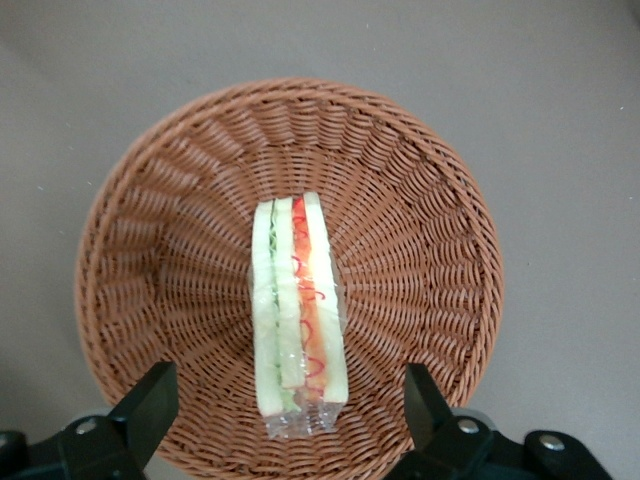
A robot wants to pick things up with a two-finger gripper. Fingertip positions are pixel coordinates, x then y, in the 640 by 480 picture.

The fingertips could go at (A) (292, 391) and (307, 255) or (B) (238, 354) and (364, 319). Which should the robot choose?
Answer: B

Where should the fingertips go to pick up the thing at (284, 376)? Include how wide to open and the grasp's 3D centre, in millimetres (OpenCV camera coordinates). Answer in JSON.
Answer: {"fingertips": [[225, 335], [371, 317]], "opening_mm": 86, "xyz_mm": [-14, 48, 227]}

